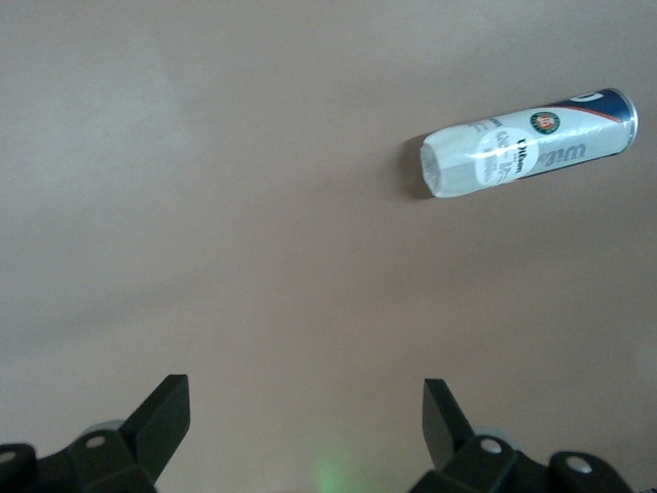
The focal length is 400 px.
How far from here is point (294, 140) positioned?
1.468ft

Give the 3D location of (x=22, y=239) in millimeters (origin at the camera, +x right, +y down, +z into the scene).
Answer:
(-355, -13, 452)

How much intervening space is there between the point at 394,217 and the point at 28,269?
441 millimetres

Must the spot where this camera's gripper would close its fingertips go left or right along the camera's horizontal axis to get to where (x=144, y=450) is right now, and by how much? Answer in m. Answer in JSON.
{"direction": "left", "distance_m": 0.045}

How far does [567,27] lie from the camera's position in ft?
1.440

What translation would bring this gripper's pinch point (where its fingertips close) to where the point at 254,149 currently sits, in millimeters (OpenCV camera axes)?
(-77, -176, 281)

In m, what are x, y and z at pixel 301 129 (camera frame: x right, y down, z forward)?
(-0.034, -0.135, 0.444)

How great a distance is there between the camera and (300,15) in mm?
405

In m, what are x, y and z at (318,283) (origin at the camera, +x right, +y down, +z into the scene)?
(-0.017, 0.042, 0.513)

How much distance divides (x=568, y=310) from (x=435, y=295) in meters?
0.208

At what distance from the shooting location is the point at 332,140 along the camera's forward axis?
1.484 ft

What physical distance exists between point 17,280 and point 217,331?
239 millimetres

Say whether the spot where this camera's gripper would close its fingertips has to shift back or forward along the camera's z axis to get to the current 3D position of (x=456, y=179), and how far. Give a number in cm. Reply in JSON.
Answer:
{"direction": "forward", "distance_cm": 24.9}

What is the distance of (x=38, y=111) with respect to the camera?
408 mm

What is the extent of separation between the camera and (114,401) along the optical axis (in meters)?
0.540

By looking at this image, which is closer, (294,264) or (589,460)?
(589,460)

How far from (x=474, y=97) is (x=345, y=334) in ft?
1.106

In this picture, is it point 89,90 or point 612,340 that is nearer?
point 89,90

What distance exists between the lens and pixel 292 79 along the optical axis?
1.394 feet

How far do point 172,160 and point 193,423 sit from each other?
1.220 feet

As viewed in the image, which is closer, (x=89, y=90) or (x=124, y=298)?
(x=89, y=90)

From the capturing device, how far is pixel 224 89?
1.381 feet

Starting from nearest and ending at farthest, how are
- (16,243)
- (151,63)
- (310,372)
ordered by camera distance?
(151,63), (16,243), (310,372)

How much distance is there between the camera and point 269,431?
58.9 centimetres

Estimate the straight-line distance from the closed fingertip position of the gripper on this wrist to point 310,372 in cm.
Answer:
41.0

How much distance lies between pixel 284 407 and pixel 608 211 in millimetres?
521

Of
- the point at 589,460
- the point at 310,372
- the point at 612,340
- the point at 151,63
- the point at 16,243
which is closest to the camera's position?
the point at 589,460
